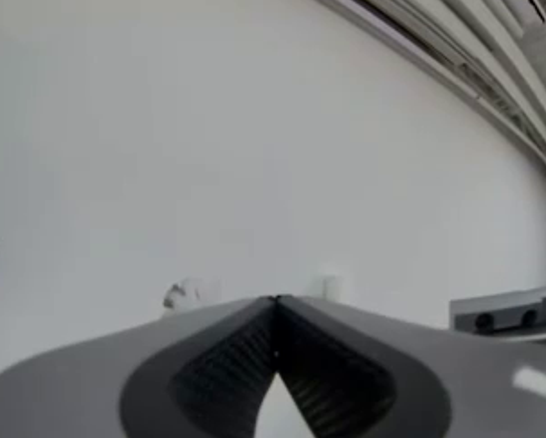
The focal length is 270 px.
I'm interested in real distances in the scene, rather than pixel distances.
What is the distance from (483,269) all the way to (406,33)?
1550 millimetres

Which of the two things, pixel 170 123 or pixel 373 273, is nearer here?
pixel 170 123

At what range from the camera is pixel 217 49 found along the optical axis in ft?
2.738

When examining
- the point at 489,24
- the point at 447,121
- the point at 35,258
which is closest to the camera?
the point at 35,258

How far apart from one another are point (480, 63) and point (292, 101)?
1.422 meters

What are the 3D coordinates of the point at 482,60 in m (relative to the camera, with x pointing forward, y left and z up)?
(1.207, -1.265, 0.884)

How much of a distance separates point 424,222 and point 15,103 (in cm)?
169.5

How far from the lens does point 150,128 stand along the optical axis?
739 millimetres

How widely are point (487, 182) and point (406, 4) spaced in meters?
1.333

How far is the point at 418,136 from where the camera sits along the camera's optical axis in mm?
1297

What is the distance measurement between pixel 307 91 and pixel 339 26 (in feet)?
1.616

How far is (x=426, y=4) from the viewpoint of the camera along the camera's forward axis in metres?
0.964

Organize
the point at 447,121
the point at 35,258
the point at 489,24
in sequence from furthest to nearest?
the point at 447,121
the point at 489,24
the point at 35,258

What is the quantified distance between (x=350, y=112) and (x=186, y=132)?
0.706m

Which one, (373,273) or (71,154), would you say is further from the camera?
(373,273)

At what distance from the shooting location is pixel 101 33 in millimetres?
660

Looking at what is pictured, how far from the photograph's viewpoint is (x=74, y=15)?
0.613m

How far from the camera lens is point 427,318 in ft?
4.090

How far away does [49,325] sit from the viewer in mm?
607

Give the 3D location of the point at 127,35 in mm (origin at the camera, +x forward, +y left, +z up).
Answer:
(696, 488, 592)

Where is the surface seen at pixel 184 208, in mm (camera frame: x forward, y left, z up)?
(781, 260, 28)

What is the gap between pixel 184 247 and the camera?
779mm
